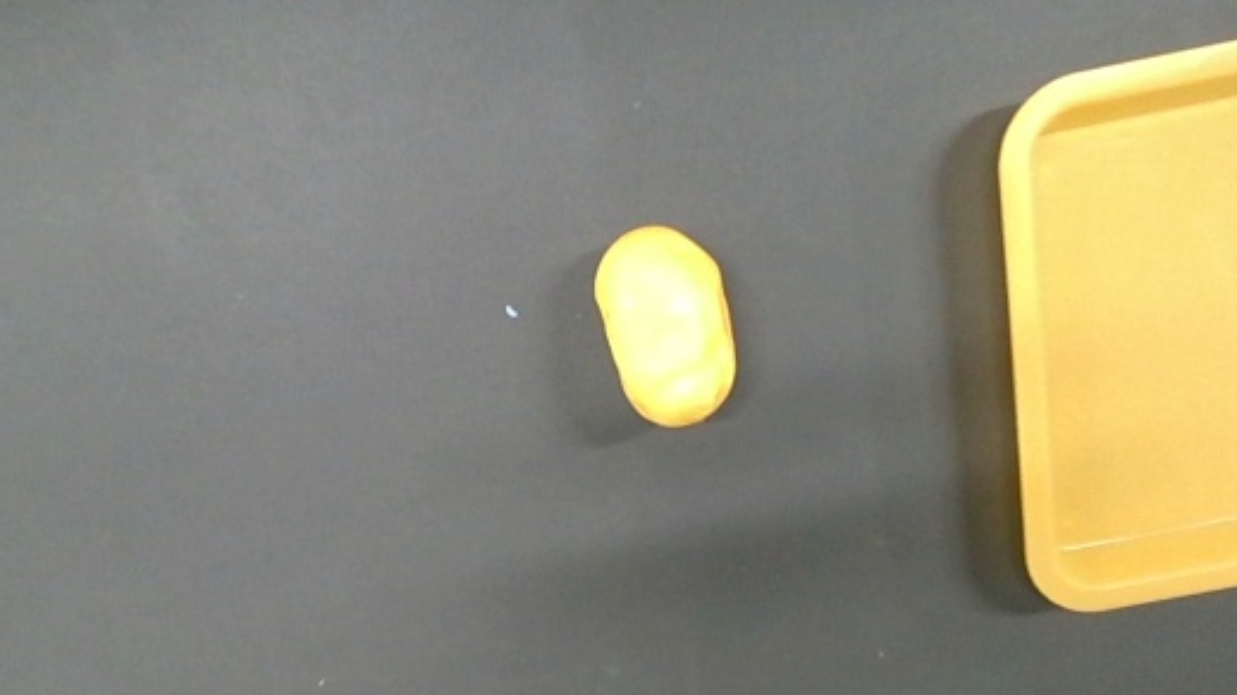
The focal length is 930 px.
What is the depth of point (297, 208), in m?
0.448
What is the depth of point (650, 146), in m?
0.443
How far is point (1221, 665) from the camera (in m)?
0.508
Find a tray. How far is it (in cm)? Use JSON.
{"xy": [1133, 175], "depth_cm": 44.3}
